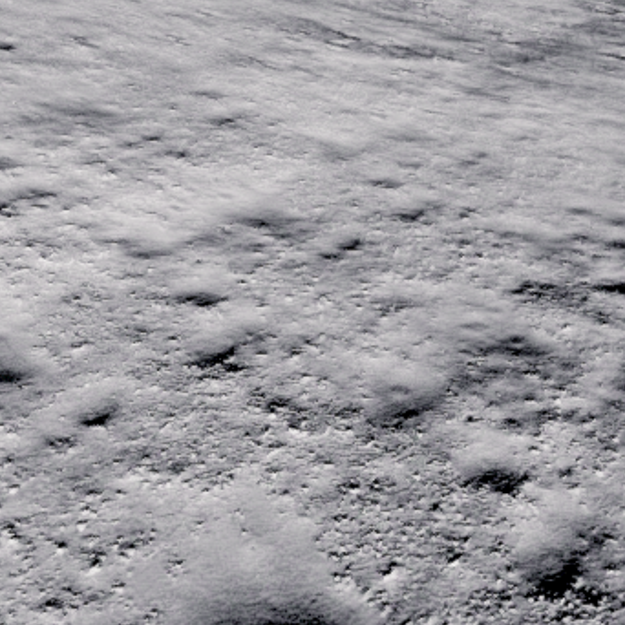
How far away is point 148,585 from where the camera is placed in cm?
475

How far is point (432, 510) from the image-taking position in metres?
5.25

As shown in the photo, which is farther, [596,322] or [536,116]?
[536,116]

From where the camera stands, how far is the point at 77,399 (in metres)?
6.20

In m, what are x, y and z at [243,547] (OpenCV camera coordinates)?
(-0.55, 1.99, 4.99)

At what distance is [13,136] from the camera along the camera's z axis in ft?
32.3

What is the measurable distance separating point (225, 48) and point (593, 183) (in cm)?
842

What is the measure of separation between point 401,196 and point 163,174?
3765 millimetres

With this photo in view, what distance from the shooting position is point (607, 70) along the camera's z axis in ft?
49.7

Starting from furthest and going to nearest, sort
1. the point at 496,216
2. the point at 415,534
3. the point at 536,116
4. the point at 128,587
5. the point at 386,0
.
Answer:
the point at 386,0
the point at 536,116
the point at 496,216
the point at 415,534
the point at 128,587

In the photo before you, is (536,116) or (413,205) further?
(536,116)

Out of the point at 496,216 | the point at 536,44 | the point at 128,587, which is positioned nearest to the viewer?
the point at 128,587

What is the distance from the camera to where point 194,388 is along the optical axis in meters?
6.34

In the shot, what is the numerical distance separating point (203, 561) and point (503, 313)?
4716mm

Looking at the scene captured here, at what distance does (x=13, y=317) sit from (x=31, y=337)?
0.43 meters

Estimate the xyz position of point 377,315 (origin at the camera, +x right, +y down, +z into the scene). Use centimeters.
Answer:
(85, 4, 733)

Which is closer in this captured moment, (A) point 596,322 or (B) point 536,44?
(A) point 596,322

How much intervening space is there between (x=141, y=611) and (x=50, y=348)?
3.23m

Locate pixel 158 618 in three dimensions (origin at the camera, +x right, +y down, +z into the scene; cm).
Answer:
(-115, 234, 455)

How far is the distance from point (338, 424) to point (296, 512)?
1075 millimetres

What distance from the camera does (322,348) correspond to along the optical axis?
22.5ft

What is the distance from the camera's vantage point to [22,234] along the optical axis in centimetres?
815

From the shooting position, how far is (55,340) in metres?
6.83
